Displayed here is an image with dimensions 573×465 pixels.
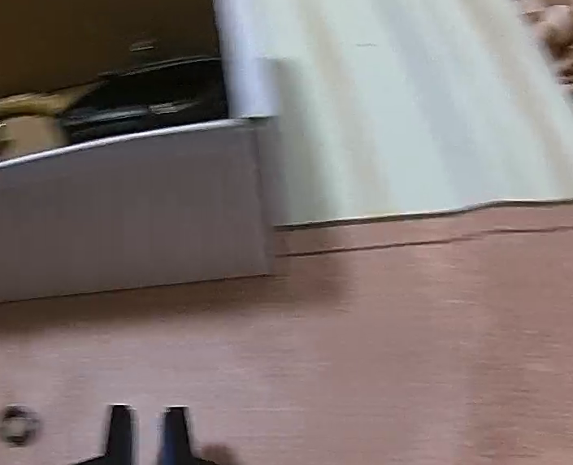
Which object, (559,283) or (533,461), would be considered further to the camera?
(559,283)

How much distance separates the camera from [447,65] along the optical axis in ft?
0.710

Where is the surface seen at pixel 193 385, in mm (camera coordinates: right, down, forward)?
(-27, 46, 145)

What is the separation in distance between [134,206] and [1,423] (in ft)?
0.292

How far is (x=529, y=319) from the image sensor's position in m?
0.154

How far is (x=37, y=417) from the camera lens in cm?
13.9

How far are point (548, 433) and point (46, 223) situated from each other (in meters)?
0.164

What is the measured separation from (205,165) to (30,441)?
10.4cm

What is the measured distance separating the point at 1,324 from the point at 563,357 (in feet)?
0.650

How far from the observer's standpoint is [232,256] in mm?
152

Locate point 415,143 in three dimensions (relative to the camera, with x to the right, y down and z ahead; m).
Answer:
(0.052, -0.035, 0.194)

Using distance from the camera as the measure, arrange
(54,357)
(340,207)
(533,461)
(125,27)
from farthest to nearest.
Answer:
(125,27) > (340,207) > (54,357) > (533,461)

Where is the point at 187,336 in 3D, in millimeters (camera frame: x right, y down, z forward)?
(-31, 33, 154)

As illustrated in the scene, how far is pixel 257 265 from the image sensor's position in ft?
0.521

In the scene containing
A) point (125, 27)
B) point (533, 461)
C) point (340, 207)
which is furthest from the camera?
point (125, 27)

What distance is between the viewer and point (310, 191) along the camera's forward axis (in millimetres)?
183

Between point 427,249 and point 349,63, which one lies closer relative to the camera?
point 427,249

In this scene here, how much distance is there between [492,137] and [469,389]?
0.339 feet

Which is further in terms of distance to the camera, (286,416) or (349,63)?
(349,63)

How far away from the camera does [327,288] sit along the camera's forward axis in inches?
6.37

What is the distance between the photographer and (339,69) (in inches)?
8.60

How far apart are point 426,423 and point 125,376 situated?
0.310 feet

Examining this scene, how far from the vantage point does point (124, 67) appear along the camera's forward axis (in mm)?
218
